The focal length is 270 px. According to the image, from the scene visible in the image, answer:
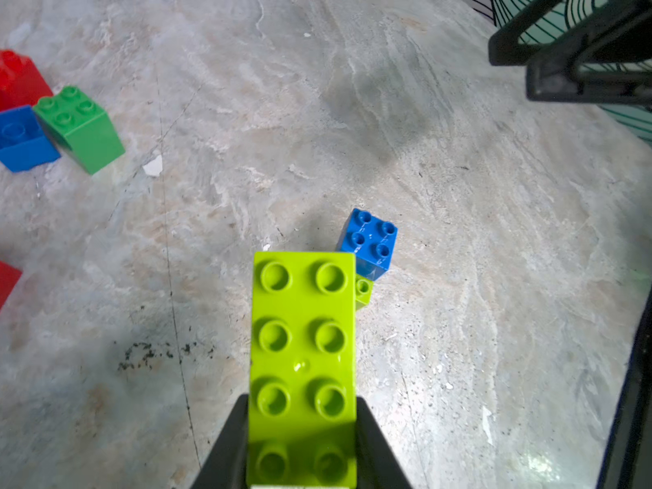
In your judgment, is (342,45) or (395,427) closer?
(395,427)

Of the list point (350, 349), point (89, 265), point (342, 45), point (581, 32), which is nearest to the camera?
point (350, 349)

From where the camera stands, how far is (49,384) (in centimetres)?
14.2

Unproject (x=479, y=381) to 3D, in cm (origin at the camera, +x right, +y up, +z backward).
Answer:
(11.7, -10.0, -22.4)

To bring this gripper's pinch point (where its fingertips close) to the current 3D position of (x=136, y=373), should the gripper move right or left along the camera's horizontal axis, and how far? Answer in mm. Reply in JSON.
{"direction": "left", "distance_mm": 108}

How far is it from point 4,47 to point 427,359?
440 millimetres

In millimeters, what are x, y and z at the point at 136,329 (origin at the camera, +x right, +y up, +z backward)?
(-124, -52, -166)

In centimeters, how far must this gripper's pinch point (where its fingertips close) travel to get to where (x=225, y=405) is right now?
9.9

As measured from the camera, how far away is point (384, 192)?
27.4 centimetres

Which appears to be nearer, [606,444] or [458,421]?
[458,421]

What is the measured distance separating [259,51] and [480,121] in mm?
277

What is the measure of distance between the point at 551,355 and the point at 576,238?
142 millimetres

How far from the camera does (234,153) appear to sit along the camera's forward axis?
24.2cm

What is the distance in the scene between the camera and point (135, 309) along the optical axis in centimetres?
17.0

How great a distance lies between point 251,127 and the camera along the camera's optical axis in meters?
0.259

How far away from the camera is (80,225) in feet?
0.590

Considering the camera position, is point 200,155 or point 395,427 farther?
point 200,155

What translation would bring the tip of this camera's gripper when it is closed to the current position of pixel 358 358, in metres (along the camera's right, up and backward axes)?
(0.033, -0.026, -0.109)

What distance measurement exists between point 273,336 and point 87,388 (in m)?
0.151

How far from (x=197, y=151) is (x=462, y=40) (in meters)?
0.429

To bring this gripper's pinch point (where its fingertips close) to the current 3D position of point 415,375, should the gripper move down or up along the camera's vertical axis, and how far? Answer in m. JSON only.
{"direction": "down", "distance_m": 0.039}

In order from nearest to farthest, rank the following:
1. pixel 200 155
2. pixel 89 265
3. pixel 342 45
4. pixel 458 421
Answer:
pixel 89 265 → pixel 458 421 → pixel 200 155 → pixel 342 45

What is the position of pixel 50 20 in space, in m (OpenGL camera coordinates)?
(-0.268, 0.204, -0.242)

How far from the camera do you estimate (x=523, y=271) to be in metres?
0.285

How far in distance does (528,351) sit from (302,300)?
0.825ft

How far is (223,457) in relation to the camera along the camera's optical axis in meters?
0.063

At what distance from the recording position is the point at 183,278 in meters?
0.187
